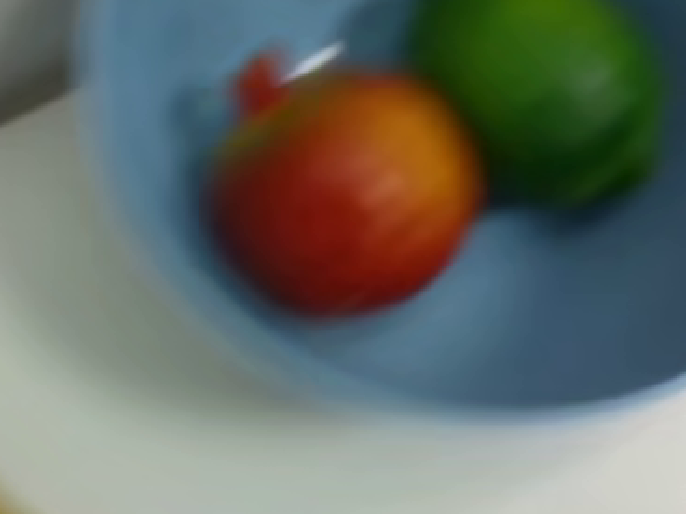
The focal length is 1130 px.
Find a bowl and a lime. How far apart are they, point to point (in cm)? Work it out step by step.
Bowl: pixel (606, 308), depth ≈ 35.4 cm
Lime: pixel (554, 77), depth ≈ 33.5 cm
Offset across the image ≈ 7.1 cm
Depth offset = 35.4 - 33.5 = 1.9 cm
Total distance = √(offset across the image² + depth offset²) = √(7.1² + 1.9²) = 7.3 cm
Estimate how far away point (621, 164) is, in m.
0.35
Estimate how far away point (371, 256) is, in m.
0.32
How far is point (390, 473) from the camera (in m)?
0.37
